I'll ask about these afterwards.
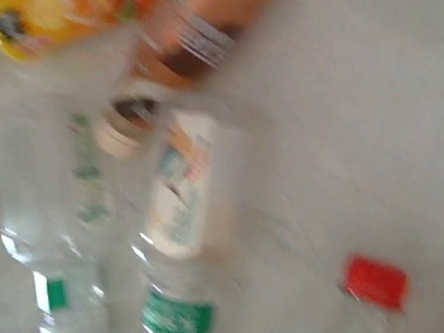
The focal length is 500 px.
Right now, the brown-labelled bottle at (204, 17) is twenty-two centimetres from the gripper tips.
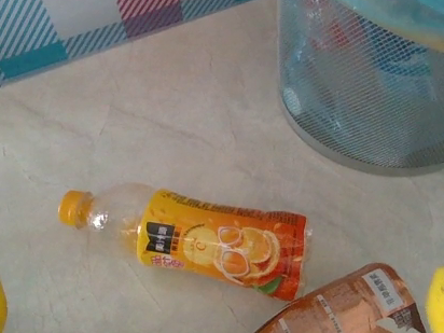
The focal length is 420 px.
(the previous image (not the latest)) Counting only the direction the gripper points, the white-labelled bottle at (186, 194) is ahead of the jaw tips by fifteen centimetres.
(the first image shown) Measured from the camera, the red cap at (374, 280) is twenty-four centimetres away.
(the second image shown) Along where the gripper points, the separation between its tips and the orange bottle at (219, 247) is seventeen centimetres.
